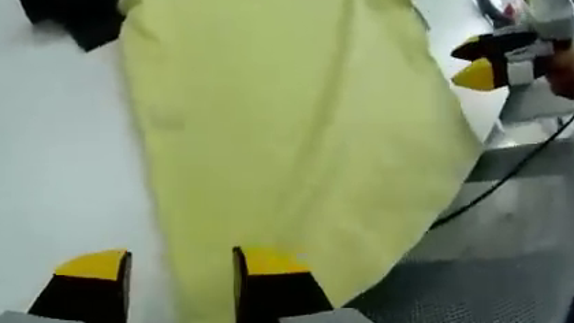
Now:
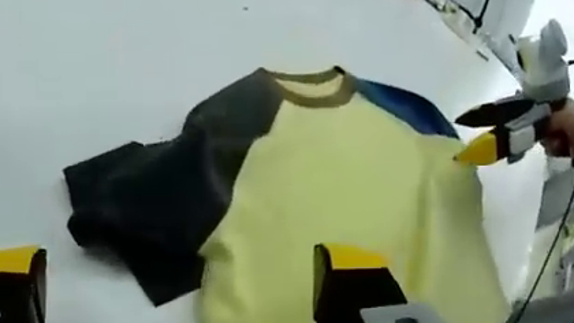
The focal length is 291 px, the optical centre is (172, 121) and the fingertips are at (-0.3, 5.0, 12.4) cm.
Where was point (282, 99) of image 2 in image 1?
out of view
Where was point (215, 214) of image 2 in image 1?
out of view
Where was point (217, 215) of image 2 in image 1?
out of view
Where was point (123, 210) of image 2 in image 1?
out of view
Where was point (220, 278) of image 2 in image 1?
[134, 15]
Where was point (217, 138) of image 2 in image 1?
out of view
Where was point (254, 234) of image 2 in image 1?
out of view
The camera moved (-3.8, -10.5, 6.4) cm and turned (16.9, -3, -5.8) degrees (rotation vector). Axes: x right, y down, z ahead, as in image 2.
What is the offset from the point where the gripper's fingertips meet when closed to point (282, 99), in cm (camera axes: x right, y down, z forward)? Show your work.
Same point in image 1: out of view, so can't triangulate
Depth ≈ 27.9 cm
Right of the camera ≈ 11.1 cm
Down from the camera ≈ -2.2 cm
From the fingertips = (right, down, depth) - fingertips = (11.1, -2.2, 27.9) - (-0.3, 5.0, 12.4) = (11.4, -7.2, 15.5) cm
Would closing now pinch that exact spot? no
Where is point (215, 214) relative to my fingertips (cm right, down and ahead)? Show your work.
Same point in image 1: out of view, so can't triangulate
Depth ≈ 16.4 cm
Right of the camera ≈ 2.5 cm
Down from the camera ≈ 5.5 cm
From the fingertips = (right, down, depth) - fingertips = (2.5, 5.5, 16.4) - (-0.3, 5.0, 12.4) = (2.8, 0.5, 4.0) cm
Would closing now pinch that exact spot? no
